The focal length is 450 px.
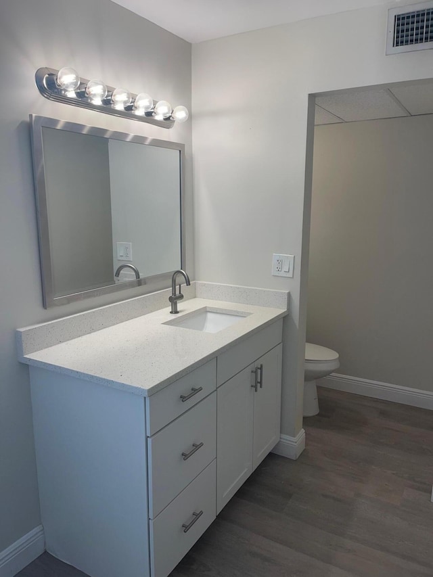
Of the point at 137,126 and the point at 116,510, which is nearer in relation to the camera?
the point at 116,510

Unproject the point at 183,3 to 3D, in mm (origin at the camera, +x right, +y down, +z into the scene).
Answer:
(-145, -1239, 1963)

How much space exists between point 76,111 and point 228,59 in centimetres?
99

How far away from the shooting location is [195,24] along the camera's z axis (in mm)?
2223

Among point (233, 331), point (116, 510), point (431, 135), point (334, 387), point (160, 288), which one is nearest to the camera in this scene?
point (116, 510)

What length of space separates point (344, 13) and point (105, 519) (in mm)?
2338

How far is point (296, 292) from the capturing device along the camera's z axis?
95.0 inches

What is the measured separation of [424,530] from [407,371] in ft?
4.58

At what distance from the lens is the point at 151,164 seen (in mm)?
2289

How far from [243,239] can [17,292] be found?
126 cm

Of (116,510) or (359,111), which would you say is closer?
(116,510)

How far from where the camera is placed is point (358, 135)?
3.18m

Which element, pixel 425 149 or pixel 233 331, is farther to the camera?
pixel 425 149

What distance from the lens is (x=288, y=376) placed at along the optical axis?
2527 mm

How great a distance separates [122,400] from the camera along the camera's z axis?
1.49 metres

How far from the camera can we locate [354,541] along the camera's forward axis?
1.94 m

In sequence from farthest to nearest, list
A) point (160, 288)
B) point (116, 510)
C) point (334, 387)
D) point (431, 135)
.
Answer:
point (334, 387) → point (431, 135) → point (160, 288) → point (116, 510)

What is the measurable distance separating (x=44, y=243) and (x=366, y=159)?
92.7 inches

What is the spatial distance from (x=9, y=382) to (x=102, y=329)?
1.53ft

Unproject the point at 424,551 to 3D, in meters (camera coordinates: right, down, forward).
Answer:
(0.87, 1.10, 1.88)

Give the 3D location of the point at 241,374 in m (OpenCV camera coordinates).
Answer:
(0.11, 0.39, 2.04)

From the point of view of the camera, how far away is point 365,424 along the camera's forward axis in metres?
2.95

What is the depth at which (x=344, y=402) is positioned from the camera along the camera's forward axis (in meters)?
3.27
